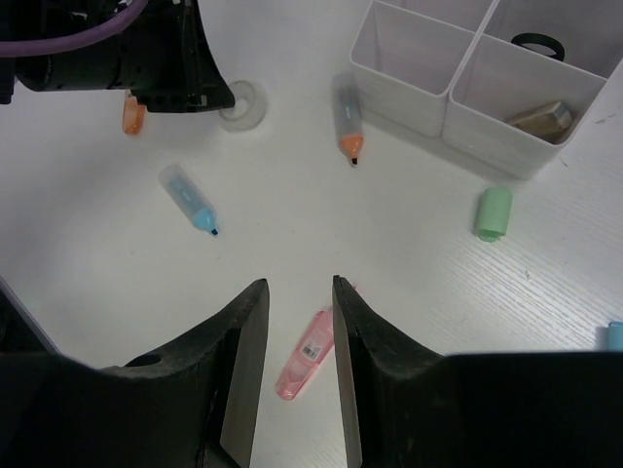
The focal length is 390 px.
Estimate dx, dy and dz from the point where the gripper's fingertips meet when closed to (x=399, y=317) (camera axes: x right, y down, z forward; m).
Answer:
(0.081, 0.051, 0.189)

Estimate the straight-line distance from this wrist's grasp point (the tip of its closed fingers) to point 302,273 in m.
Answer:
0.220

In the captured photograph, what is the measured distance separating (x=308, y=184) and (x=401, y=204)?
0.095m

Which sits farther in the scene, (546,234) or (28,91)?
(28,91)

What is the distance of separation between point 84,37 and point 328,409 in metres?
0.331

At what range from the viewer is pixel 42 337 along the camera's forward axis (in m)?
0.420

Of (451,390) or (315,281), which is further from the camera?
(315,281)

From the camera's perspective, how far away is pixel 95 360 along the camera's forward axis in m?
0.398

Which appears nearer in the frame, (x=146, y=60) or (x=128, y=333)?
(x=146, y=60)

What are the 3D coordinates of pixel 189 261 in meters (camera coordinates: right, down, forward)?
(-0.129, 0.026, 0.401)

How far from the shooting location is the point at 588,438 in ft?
0.097

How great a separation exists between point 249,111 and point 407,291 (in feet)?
0.848

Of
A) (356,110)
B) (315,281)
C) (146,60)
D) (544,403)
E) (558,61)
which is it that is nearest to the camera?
(544,403)

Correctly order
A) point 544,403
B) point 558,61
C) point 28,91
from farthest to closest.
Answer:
point 28,91 → point 558,61 → point 544,403

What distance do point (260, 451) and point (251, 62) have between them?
0.408m

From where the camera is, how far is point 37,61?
0.242 meters

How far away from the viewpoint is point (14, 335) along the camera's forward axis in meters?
0.422

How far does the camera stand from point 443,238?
0.346 meters

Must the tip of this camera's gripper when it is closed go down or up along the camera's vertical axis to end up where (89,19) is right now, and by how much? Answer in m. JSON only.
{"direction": "up", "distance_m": 0.161}

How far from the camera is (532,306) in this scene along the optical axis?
0.315 meters

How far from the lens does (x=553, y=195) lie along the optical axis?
33.3 centimetres

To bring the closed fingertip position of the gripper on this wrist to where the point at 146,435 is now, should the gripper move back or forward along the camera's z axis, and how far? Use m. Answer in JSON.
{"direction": "back", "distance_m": 0.099}

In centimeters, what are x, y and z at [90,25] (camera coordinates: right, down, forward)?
(-14.7, -13.9, 25.0)

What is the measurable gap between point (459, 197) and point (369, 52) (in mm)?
159

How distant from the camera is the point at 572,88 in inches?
10.98

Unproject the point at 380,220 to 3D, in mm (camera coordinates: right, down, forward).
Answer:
(63, -15, 364)

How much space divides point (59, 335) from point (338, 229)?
32.6 centimetres
